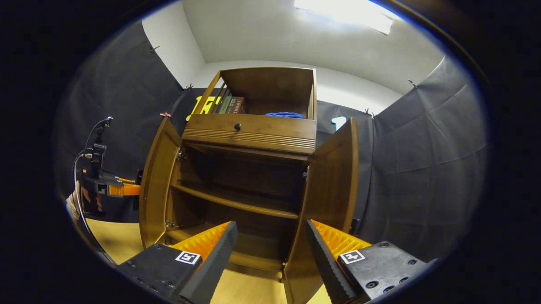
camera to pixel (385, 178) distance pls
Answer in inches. 31.0
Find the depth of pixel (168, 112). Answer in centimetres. 99.6
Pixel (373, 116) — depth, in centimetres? 112.4
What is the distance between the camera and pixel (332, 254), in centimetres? 7.0
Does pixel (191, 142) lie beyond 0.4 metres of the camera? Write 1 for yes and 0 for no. 1
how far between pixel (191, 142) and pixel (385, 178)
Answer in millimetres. 1216
